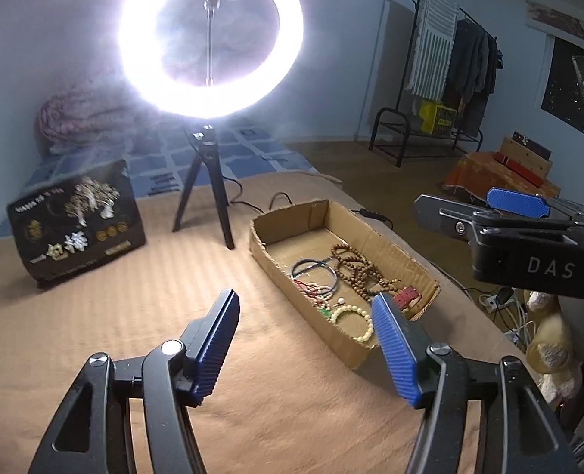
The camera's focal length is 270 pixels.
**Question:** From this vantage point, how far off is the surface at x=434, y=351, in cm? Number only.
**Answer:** 7.3

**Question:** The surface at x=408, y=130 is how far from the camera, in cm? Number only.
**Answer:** 162.2

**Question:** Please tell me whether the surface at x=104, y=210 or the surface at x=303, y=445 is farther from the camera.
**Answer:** surface at x=104, y=210

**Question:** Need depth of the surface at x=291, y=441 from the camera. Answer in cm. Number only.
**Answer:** 21.6

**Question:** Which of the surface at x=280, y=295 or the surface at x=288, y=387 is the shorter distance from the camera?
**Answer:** surface at x=288, y=387

